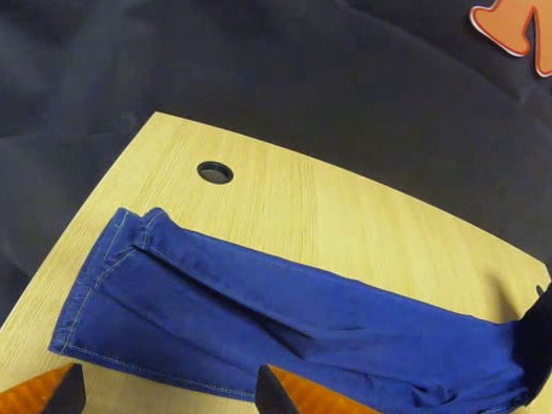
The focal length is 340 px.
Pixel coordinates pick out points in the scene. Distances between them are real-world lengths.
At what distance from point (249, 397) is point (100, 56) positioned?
1.660 feet

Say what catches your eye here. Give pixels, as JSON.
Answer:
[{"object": "wooden table", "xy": [403, 228]}]

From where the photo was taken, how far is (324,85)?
1.542 feet

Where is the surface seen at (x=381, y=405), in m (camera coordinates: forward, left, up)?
(0.248, -0.113, -0.193)

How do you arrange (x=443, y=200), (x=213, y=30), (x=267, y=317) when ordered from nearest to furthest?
(x=267, y=317) < (x=213, y=30) < (x=443, y=200)

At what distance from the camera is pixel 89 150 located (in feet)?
1.671

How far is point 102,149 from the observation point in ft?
1.706

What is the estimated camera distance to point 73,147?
0.490 metres

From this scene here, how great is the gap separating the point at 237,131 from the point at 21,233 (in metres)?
0.460

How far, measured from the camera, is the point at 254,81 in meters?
0.469

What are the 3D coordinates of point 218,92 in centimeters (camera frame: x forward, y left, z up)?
(48.0, 7.7, 19.7)

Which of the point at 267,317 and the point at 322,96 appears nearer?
the point at 267,317

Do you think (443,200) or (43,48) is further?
(443,200)

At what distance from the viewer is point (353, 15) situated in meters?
0.369

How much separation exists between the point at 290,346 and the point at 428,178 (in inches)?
17.58

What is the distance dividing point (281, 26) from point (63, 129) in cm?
39.3

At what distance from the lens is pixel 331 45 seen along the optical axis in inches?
16.37

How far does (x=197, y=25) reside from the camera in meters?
0.387
